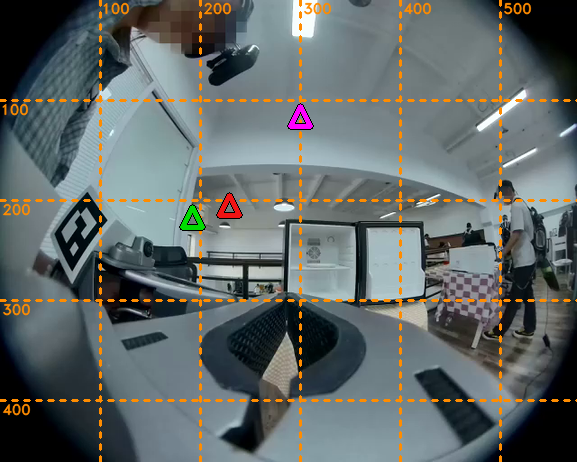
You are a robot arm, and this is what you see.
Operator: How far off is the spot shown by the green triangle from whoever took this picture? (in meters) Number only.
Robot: 4.17
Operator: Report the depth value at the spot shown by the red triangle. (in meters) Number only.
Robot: 4.36
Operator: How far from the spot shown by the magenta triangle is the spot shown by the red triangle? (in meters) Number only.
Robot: 3.54
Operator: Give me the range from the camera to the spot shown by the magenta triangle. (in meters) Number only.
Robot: 1.73
